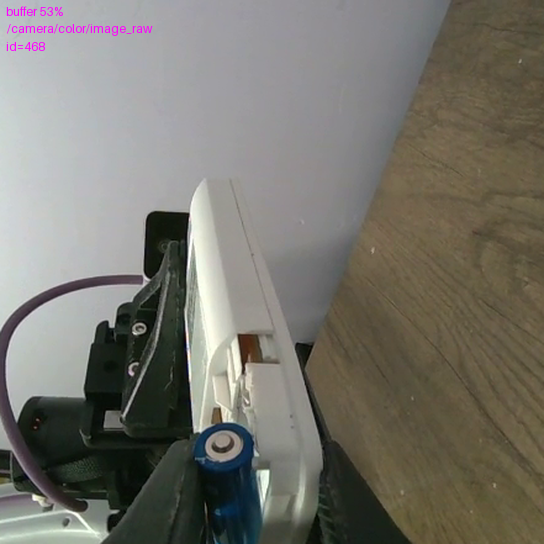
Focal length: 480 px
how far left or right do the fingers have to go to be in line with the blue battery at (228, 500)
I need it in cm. 0.9 cm left
